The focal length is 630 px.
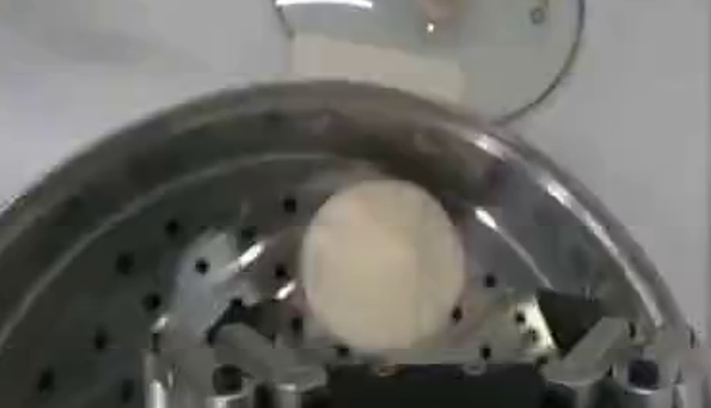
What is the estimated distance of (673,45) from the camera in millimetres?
552

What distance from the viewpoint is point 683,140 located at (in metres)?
0.525

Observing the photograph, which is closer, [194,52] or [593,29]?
[194,52]

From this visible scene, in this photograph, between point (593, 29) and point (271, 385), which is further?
point (593, 29)

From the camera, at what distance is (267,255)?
0.291 meters

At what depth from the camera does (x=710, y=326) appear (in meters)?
0.483

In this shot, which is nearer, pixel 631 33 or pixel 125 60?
pixel 125 60

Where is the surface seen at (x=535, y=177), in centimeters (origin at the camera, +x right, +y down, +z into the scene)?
(7.3, -1.1, 24.9)

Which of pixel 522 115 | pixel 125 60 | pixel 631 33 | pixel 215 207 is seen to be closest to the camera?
pixel 215 207

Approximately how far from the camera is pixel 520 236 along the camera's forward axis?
0.967ft

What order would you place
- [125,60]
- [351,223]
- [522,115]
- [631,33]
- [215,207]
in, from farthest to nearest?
[631,33] → [522,115] → [125,60] → [215,207] → [351,223]

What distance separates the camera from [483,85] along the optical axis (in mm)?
500

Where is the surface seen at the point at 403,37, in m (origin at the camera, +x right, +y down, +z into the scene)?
(0.039, -0.135, 0.497)

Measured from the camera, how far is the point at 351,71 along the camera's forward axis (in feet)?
1.579

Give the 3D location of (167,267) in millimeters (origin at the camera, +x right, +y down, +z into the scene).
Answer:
(-82, 27, 282)

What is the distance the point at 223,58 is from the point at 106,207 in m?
0.233

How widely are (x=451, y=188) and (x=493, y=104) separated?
22.5 cm

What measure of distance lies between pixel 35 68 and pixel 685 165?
516mm

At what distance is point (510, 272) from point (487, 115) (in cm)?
21.6

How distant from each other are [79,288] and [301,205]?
10.2cm

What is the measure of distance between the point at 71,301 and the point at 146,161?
0.076 meters

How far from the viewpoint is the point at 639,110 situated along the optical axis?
525 mm

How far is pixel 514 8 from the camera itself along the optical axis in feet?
1.697
